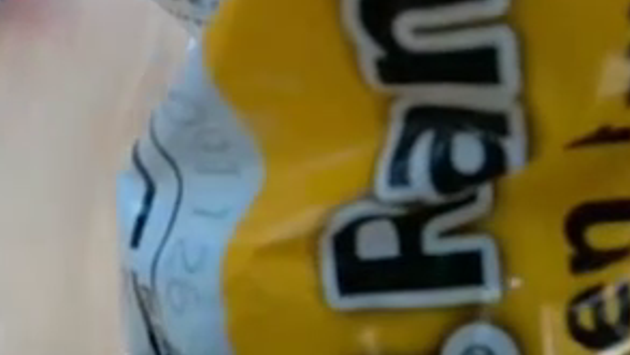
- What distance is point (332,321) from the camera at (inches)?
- 2.2 inches
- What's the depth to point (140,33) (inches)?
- 9.9 inches
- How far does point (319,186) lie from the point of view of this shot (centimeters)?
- 5.6 centimeters
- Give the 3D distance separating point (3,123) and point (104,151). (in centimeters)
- 3.2 centimeters
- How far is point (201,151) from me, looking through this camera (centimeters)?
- 6.0 centimeters
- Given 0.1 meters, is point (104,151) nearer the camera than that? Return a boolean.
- false
